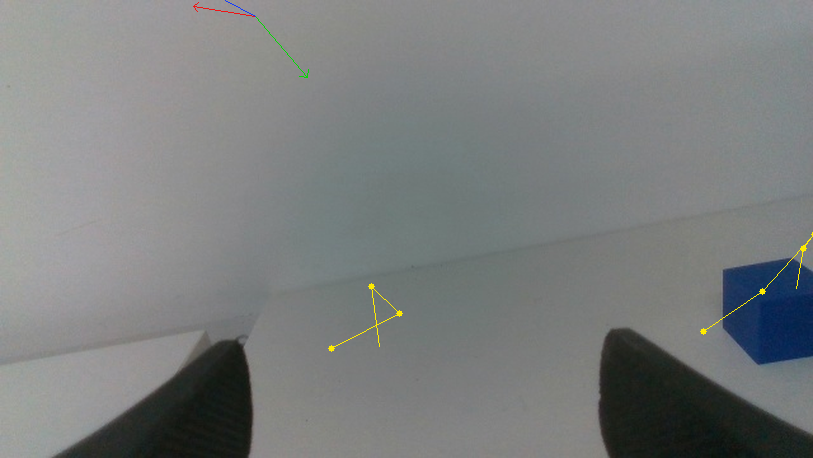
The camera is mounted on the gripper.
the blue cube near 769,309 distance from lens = 15.0 inches
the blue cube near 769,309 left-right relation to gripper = Right
